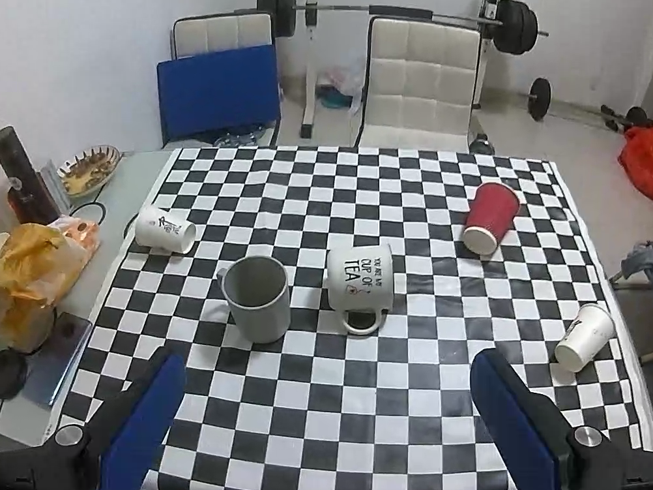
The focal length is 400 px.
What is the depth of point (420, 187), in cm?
78.4
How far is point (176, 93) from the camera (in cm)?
135.4
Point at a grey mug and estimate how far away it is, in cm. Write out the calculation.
Position in the image: (255, 290)
Edges: (243, 258), (278, 338)
Size in pixels = sqrt((278 - 243)**2 + (338 - 258)**2) = 87 px
Actual size ~ 11.9 cm
Distance = focal length * actual size / size in pixels = 400 * 11.9 / 87 = 54.7 cm
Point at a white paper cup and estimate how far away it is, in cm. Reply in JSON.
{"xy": [588, 334], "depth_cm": 48.6}
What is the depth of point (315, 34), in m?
2.255
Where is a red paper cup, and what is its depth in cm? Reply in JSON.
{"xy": [494, 207], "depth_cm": 64.3}
